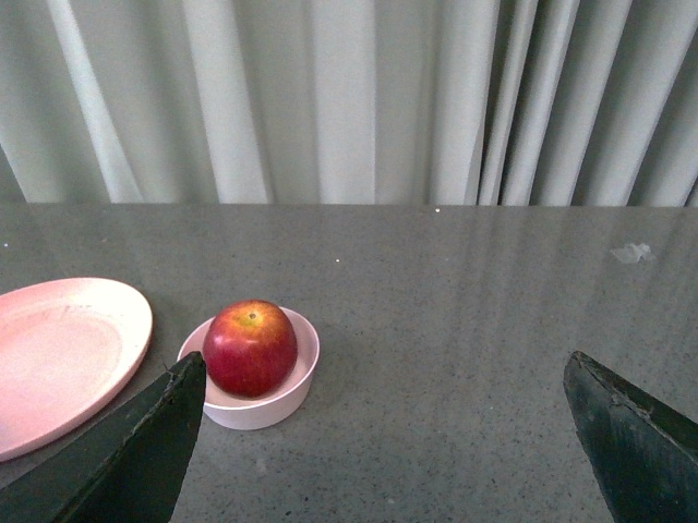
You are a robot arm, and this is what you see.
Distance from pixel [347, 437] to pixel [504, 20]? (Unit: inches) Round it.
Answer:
21 inches
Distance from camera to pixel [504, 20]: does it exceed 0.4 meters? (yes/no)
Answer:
yes
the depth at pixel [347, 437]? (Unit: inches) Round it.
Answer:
14 inches
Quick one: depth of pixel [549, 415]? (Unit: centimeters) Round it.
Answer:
37 centimeters
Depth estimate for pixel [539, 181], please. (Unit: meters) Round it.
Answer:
0.69 meters
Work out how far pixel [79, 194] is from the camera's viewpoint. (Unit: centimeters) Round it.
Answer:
77 centimeters
